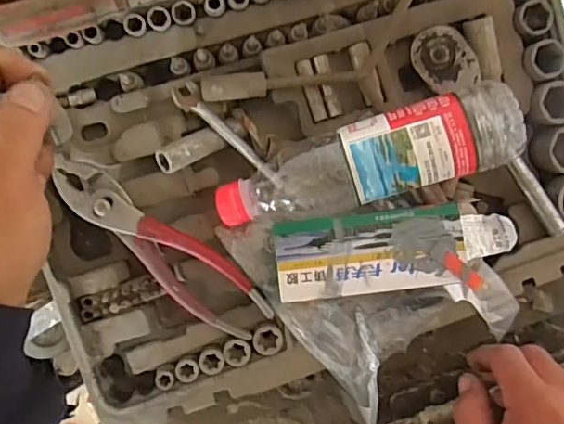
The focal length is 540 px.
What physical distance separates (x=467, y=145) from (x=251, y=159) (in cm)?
16.6

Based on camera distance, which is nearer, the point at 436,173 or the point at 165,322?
the point at 436,173

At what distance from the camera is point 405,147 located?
14.39 inches

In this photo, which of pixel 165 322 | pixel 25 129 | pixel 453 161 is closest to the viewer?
pixel 25 129

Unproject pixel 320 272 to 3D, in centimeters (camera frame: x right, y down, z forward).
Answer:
(2.9, 4.5, 40.6)

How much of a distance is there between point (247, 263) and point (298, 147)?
0.101m

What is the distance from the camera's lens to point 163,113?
16.61 inches

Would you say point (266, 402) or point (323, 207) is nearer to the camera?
point (323, 207)

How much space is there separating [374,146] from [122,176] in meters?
0.201

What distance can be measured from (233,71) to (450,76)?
17.5cm

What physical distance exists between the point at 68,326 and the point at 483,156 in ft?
1.094

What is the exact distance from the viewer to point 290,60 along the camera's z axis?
1.393 feet

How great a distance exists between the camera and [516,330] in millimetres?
507

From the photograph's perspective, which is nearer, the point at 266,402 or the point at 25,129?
the point at 25,129

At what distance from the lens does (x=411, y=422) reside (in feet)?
1.524

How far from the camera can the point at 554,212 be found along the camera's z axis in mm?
444

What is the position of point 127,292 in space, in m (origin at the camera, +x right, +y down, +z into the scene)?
(-0.120, 0.062, 0.427)

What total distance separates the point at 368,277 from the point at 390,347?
0.072 m

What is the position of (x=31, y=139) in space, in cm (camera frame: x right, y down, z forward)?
(-12.1, -3.5, 26.3)

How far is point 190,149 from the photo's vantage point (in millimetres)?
411

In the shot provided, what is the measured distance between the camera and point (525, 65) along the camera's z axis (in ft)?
1.445

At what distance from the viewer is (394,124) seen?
374 millimetres

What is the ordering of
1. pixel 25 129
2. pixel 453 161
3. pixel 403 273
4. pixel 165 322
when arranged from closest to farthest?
pixel 25 129 → pixel 453 161 → pixel 403 273 → pixel 165 322
